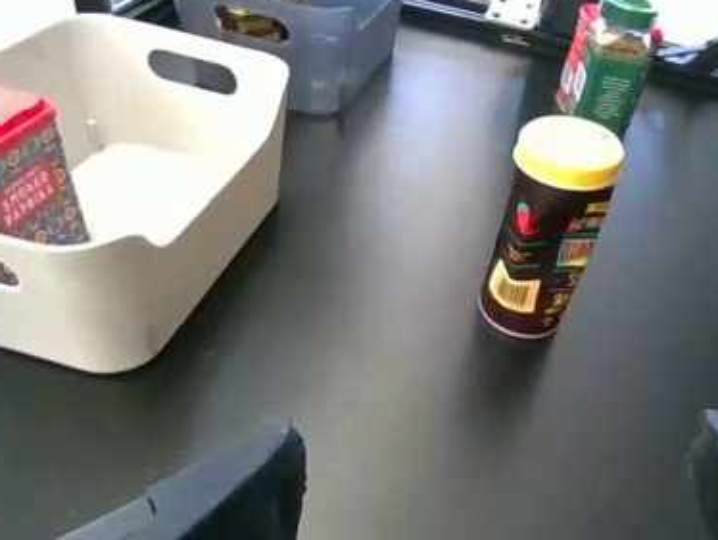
What is the depth value of the white tray at column 171, row 143 (metres)? Answer in a sentence.
The white tray at column 171, row 143 appears at a camera distance of 0.40 m.

Hey, how wide's the yellow-lidded spice jar at column 569, row 156 (metres)? Answer in a sentence.
From the image, the width of the yellow-lidded spice jar at column 569, row 156 is estimated at 0.05 m.

What is the real-world size of the yellow-lidded spice jar at column 569, row 156 at its longest (metres)? Answer in a sentence.
Physically, the yellow-lidded spice jar at column 569, row 156 is about 0.12 m in length.

Kindly provide the distance between the yellow-lidded spice jar at column 569, row 156 and the white tray at column 171, row 143. (Unit: metres) Answer in a sentence.
The straight-line distance between the yellow-lidded spice jar at column 569, row 156 and the white tray at column 171, row 143 is 0.27 m.

